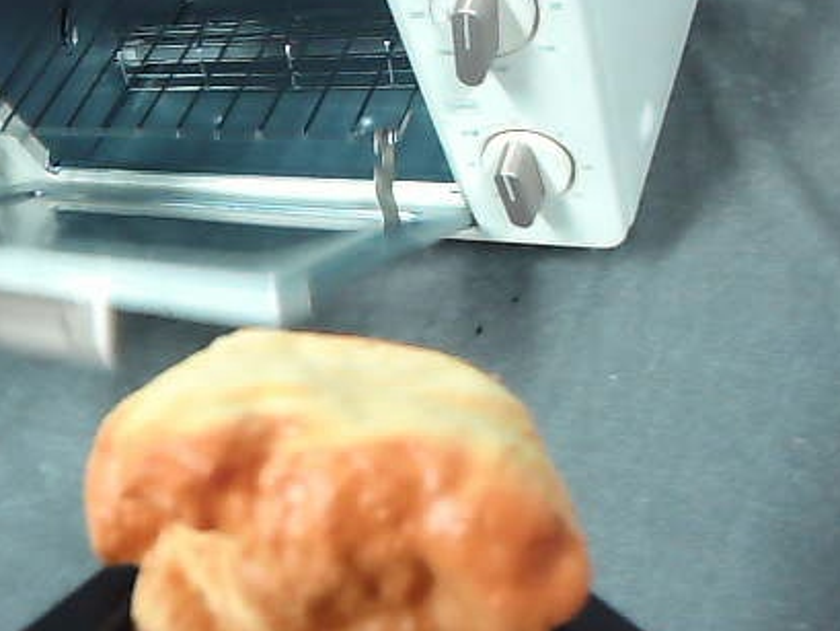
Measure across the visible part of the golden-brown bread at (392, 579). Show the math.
True size ≈ 4.4 cm
Endpoints: (136, 579), (588, 579)
Size in pixels = 588 - 136 = 452 px
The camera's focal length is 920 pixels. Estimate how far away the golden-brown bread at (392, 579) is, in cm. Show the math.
Depth = focal length * true size / size in pixels = 920 * 4.4 / 452 = 9.0 cm
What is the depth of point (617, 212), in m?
0.373
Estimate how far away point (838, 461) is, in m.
0.336
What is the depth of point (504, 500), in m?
0.082
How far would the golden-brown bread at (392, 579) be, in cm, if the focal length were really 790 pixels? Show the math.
Depth = focal length * true size / size in pixels = 790 * 4.4 / 452 = 7.7 cm
